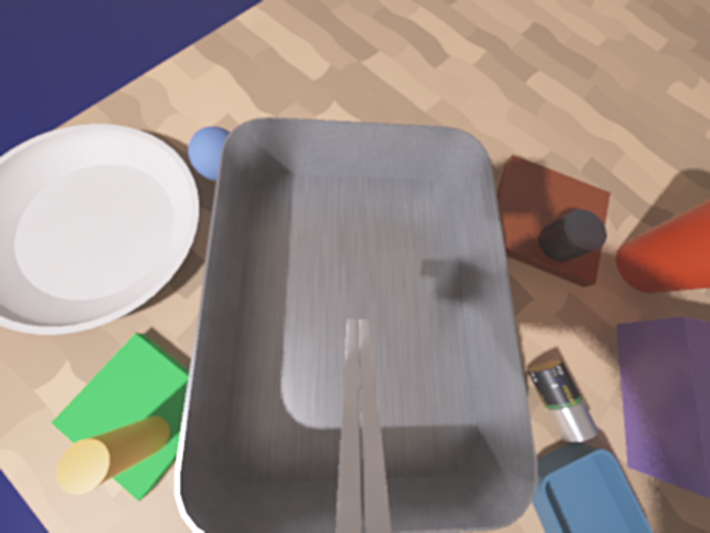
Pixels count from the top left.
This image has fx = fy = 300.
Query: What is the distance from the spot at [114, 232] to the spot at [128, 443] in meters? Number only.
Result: 0.165
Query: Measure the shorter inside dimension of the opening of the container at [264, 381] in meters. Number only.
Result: 0.183
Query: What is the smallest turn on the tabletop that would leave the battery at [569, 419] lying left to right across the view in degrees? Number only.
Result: 69
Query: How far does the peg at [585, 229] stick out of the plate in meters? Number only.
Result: 0.030
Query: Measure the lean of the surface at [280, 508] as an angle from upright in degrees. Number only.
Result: 0
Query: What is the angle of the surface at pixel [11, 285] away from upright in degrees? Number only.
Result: 59
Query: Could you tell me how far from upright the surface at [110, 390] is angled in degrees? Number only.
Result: 90
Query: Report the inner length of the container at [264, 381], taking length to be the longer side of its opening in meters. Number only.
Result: 0.242
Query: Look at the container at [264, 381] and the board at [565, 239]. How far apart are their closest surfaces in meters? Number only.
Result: 0.021
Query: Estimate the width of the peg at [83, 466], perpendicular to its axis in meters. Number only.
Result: 0.023
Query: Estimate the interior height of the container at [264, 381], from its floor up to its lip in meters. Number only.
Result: 0.067
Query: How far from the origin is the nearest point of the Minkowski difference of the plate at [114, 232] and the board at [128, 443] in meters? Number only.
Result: 0.015
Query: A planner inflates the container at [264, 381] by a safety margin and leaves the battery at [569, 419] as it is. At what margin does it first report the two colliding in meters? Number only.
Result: 0.041
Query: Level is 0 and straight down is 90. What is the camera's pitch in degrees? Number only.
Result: 73
